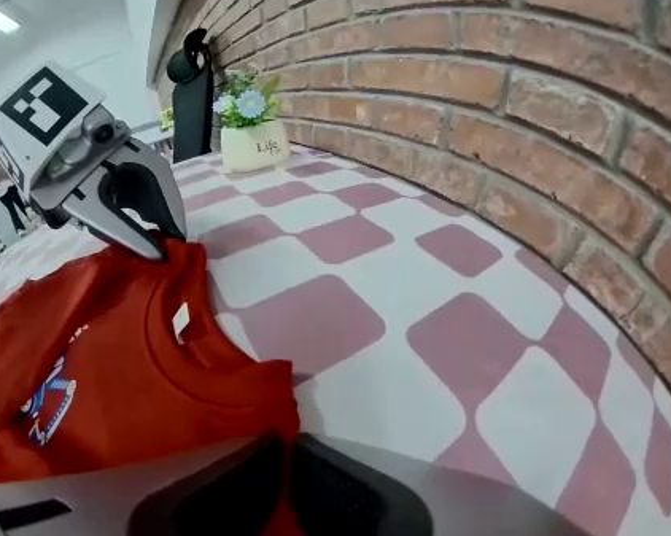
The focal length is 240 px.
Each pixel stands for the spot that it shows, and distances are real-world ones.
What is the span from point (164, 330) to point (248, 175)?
13.08 inches

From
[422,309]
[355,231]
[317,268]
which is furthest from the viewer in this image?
[355,231]

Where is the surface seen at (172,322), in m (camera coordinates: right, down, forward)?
(-0.113, 0.035, 0.141)

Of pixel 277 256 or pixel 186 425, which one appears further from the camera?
pixel 277 256

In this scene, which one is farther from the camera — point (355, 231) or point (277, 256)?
point (355, 231)

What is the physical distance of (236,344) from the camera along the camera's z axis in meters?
0.14

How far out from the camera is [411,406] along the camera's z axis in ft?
0.38

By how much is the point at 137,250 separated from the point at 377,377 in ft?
0.68

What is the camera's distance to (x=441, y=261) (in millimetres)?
217

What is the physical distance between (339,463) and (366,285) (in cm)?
13.3

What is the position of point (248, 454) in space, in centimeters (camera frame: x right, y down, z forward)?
(-3.1, 7.1, 7.0)

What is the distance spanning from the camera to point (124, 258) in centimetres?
16.6

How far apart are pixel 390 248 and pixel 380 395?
0.456 ft

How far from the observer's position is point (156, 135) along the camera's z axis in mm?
1257

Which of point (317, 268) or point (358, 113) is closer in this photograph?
point (317, 268)

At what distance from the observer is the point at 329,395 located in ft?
0.39

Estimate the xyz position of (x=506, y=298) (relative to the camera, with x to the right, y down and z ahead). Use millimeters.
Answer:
(144, 20, 186)

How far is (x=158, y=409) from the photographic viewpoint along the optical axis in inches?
3.88

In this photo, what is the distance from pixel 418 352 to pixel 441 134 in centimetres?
28.0

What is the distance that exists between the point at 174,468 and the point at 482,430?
0.486ft

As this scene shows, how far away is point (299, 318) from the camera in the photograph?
15.8 centimetres

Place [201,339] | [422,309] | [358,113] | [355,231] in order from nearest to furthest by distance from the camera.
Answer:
1. [201,339]
2. [422,309]
3. [355,231]
4. [358,113]

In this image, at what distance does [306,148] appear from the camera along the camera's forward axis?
0.52m
